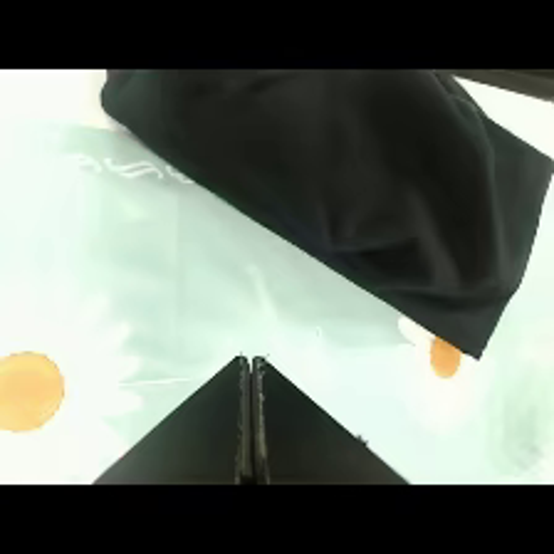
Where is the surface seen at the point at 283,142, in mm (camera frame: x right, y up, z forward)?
(15, 88, 362)

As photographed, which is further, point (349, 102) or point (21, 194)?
point (349, 102)

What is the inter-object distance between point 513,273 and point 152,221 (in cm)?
32.5

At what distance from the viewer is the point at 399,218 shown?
0.41 meters

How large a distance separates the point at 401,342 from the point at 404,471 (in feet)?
0.31

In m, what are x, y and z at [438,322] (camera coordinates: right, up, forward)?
(0.137, -0.027, 0.450)

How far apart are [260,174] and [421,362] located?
0.633 ft

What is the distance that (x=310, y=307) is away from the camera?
0.38 metres

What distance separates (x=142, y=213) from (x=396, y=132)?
0.650ft

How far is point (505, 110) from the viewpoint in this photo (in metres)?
0.50

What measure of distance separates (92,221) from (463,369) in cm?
31.5

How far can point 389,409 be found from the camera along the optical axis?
1.385ft

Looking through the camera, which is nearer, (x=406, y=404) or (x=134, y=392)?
(x=134, y=392)

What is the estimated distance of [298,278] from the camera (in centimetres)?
37.6

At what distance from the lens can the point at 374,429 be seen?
0.41 meters

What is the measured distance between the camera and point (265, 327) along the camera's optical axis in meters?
0.36

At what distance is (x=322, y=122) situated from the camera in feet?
1.25

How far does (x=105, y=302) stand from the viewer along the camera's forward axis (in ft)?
1.00

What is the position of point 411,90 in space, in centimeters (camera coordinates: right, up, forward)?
(10.6, 13.6, 41.1)

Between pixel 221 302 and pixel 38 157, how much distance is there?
125 mm
